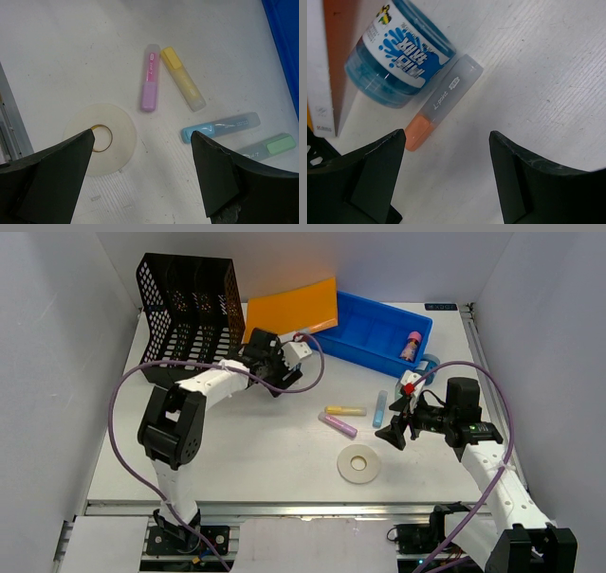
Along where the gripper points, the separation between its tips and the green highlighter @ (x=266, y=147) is 48 millimetres.
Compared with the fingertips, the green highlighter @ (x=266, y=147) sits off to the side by 174 millimetres to the right.
